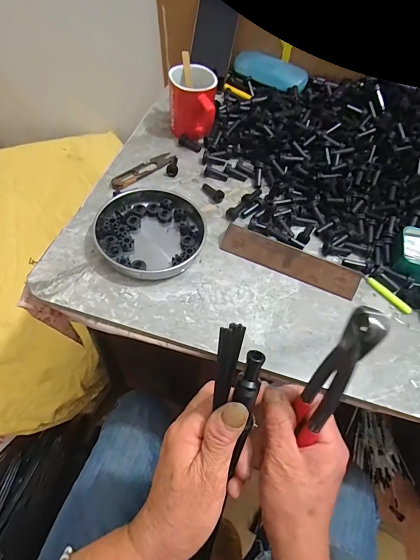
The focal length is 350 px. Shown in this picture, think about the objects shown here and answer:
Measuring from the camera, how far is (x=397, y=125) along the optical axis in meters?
0.59

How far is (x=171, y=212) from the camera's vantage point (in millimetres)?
488

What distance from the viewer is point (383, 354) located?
40.8cm

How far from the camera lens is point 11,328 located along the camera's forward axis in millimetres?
817

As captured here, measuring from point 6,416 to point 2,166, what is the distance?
1.971 feet

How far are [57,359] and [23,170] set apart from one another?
47.9cm

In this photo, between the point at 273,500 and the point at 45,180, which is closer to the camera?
the point at 273,500

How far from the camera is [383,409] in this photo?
385mm

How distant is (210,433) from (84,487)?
0.37 meters

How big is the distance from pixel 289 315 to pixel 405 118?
1.439 ft

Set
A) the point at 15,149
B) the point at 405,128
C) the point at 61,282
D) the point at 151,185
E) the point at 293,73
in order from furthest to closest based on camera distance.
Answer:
the point at 15,149 > the point at 293,73 > the point at 405,128 > the point at 151,185 > the point at 61,282

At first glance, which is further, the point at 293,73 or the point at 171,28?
the point at 171,28

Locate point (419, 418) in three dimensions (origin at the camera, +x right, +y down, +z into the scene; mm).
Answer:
(228, 151, 376)

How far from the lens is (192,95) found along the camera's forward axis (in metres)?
0.54

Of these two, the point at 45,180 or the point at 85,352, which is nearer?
the point at 85,352

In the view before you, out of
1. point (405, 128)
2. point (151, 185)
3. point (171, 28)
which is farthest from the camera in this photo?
point (171, 28)

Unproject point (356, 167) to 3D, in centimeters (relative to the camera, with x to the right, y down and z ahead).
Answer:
(23.6, -18.1, 55.7)

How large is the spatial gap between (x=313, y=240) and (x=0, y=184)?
0.78 m

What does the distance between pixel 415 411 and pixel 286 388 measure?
18.3 centimetres

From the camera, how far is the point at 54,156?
0.90 meters

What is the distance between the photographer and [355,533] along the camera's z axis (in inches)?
18.60

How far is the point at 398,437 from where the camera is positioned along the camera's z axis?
107.7 cm

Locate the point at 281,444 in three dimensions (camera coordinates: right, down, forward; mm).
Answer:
(54, 124, 259)
